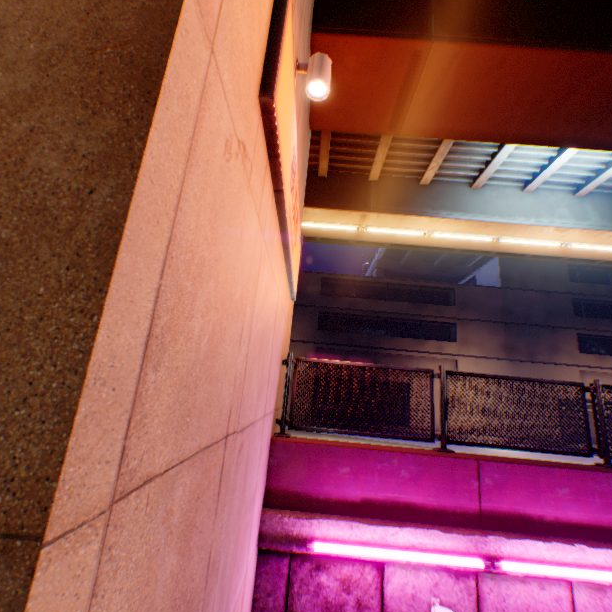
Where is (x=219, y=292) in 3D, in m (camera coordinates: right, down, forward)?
(-0.41, -0.07, 1.52)

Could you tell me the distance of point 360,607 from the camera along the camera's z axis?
4034 millimetres

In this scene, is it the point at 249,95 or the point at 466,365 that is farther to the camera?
the point at 466,365

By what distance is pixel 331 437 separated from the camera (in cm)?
1263

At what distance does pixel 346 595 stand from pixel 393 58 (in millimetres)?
8487

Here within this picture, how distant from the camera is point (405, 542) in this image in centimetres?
408

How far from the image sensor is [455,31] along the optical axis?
565 centimetres

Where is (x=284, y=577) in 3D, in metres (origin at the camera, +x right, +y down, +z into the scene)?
(-0.28, 3.49, 4.12)

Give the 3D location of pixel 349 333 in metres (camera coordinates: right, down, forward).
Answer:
(3.52, 2.21, 25.92)

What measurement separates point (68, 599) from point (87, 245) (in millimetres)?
744

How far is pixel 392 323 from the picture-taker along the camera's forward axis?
27235mm

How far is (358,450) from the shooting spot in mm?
4556

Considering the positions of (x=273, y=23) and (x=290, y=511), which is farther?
(x=290, y=511)

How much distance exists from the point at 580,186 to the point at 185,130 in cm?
1415

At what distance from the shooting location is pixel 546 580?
4111mm

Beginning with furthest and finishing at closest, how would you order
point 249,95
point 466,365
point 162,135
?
point 466,365
point 249,95
point 162,135

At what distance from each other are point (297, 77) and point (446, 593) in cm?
686

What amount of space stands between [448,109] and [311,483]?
7.63m

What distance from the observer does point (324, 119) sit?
7314 millimetres

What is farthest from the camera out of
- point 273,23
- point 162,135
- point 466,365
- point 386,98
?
point 466,365

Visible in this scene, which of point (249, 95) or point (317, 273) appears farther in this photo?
point (317, 273)

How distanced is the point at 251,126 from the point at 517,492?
5.49 metres

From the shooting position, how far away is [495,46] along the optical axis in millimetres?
5556
